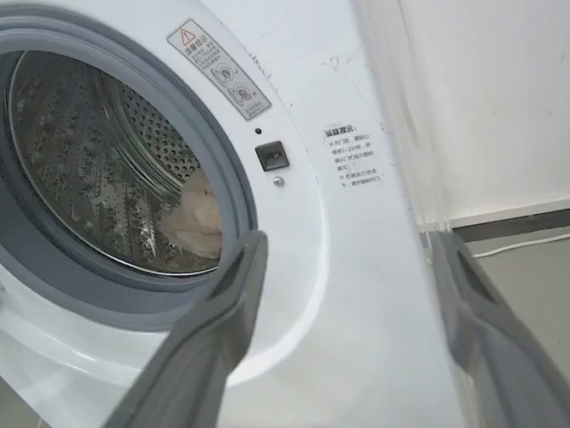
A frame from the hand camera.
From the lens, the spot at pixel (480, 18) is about 66.9cm away.
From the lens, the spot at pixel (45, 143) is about 55.8cm away.
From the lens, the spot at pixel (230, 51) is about 30.0cm away.
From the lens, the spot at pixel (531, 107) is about 71.6cm away.
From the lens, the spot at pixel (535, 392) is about 6.3cm away.
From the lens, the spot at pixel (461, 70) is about 72.1cm away.
